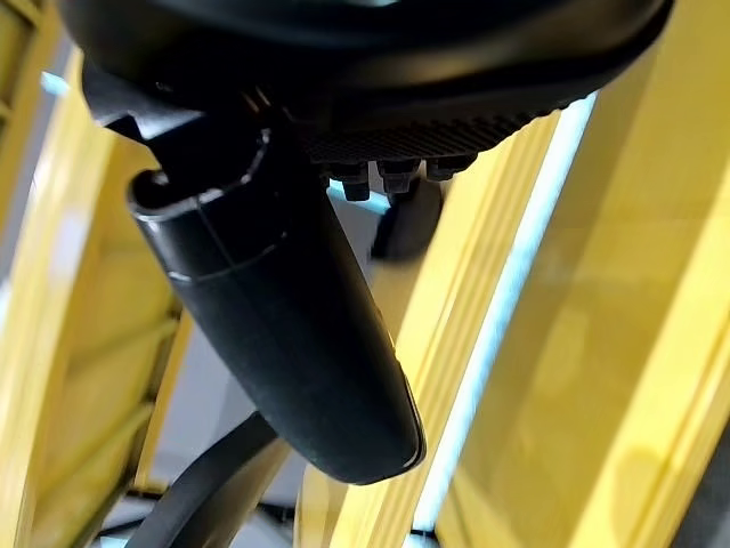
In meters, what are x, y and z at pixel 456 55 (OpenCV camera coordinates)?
(0.014, -0.034, 0.051)

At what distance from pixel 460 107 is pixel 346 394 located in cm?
6.2

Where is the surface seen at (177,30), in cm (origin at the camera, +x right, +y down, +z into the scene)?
(-2.5, -3.4, 4.6)

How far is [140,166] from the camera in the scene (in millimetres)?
298

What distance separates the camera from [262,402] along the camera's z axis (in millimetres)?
74

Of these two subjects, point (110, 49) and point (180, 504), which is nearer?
point (110, 49)

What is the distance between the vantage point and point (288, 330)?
63mm

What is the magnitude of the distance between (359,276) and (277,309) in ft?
0.077

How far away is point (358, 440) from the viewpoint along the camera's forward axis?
8.0 centimetres

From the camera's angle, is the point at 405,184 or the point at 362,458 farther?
the point at 405,184

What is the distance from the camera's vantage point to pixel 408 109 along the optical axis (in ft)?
0.206

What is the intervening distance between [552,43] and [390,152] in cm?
3.5

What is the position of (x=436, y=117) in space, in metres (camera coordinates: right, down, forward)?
(0.014, -0.032, 0.066)

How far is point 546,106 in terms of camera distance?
64 mm

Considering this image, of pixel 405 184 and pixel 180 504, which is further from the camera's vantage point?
pixel 180 504

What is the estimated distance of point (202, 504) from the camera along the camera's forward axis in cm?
21.2

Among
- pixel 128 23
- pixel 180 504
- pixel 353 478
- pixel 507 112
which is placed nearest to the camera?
pixel 128 23

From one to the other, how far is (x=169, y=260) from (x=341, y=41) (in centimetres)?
4.2

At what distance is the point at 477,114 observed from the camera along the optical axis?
0.066 metres

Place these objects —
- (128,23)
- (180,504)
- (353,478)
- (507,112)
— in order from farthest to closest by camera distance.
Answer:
(180,504) > (353,478) > (507,112) > (128,23)

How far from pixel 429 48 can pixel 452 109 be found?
16mm

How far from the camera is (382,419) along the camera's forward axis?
0.263 ft
